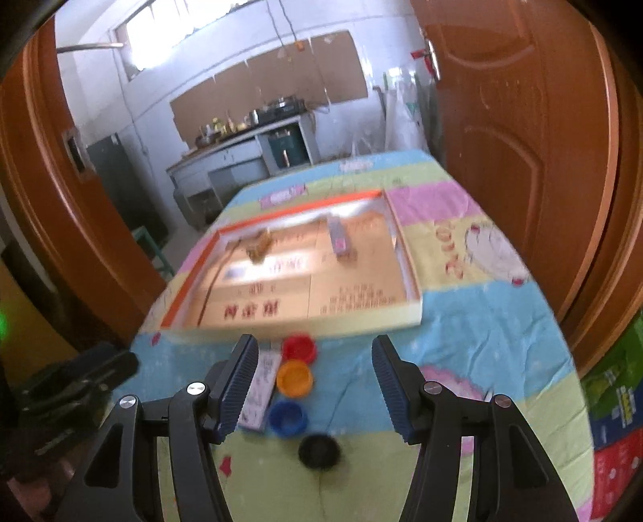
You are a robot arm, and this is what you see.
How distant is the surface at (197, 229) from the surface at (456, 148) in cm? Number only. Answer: 232
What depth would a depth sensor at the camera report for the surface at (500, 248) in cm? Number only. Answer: 24
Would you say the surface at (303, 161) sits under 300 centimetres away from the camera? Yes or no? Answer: yes
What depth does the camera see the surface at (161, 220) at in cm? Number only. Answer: 249
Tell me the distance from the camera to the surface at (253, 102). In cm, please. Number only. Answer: 171
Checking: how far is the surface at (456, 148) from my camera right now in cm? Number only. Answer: 78
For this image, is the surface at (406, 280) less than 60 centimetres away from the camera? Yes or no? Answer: yes
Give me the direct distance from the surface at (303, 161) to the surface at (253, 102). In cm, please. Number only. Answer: 79
